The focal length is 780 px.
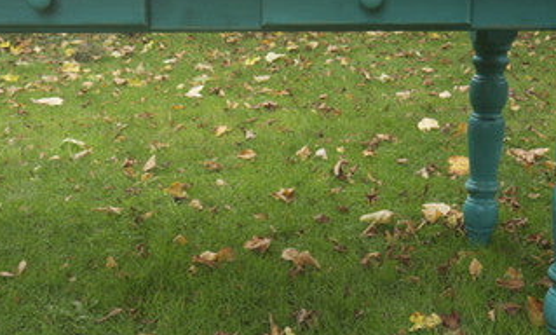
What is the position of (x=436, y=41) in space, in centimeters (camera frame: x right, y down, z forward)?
(124, -99, 618)

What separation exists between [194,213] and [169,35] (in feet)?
11.0

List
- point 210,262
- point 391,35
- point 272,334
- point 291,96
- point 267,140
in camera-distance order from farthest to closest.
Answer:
point 391,35
point 291,96
point 267,140
point 210,262
point 272,334

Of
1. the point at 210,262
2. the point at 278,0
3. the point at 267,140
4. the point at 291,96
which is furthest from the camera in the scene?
the point at 291,96

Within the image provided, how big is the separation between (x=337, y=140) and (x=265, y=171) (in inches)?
22.2

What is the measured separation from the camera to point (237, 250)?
2.82 metres

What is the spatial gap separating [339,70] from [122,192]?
2.35 m

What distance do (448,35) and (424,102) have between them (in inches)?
77.8

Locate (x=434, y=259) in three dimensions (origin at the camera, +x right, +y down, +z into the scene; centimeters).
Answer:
(53, 31, 276)

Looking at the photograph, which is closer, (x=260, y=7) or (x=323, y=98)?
(x=260, y=7)

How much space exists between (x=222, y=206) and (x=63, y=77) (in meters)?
2.38

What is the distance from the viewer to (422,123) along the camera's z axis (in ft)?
13.7

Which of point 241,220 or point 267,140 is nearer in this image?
point 241,220

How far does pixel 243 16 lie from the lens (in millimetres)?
1950

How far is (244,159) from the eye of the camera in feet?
12.2

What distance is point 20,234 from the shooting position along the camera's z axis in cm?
290

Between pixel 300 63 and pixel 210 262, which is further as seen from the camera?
pixel 300 63

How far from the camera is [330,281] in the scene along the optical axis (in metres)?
2.61

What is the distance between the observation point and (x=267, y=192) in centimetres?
336

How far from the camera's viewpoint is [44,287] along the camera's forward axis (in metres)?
2.55

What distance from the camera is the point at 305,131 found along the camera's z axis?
4096mm

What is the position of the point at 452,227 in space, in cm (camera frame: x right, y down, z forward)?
(64, 22, 299)

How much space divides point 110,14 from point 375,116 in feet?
8.61
